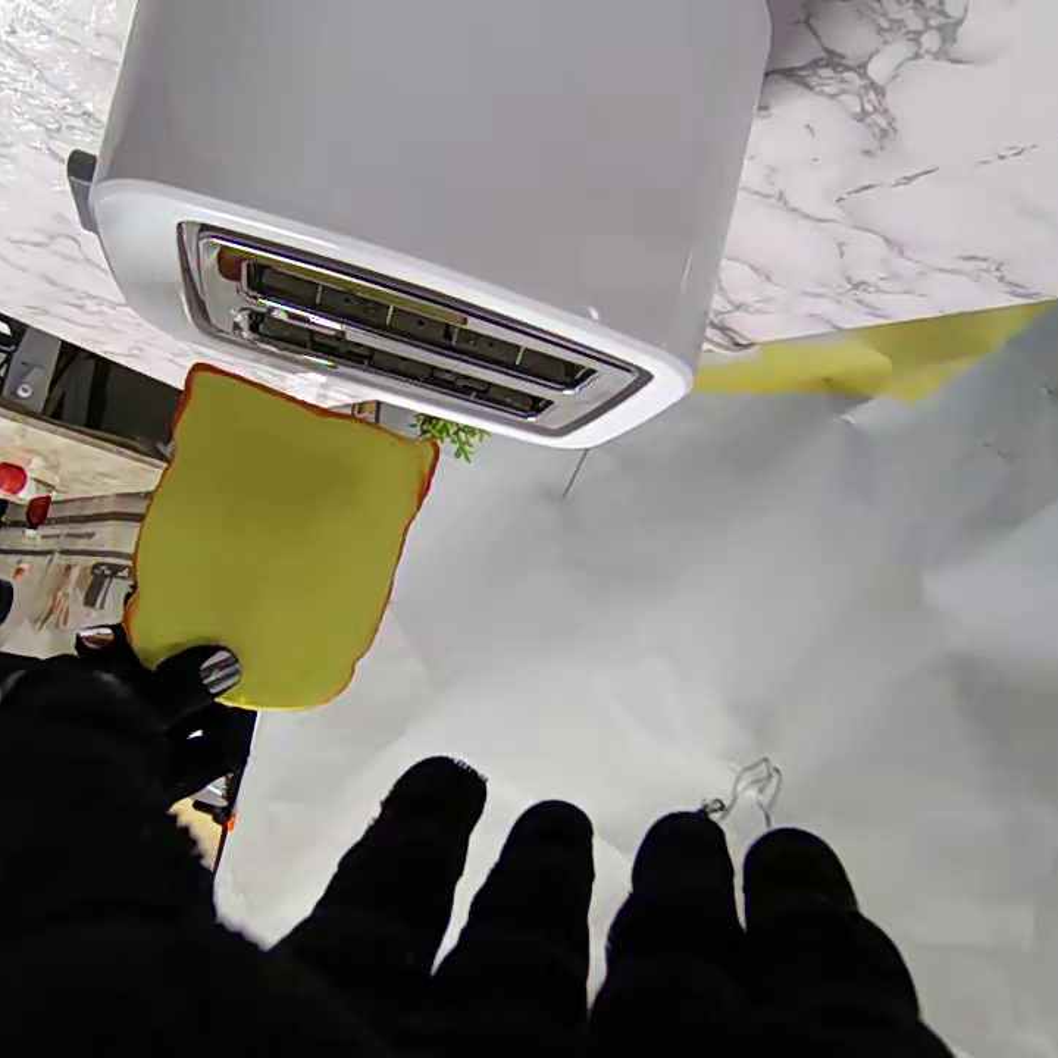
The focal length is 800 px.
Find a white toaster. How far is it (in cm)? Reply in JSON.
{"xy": [410, 196], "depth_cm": 24.7}
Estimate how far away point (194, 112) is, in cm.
23.6
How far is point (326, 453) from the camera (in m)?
0.33
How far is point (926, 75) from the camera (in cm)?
33.7
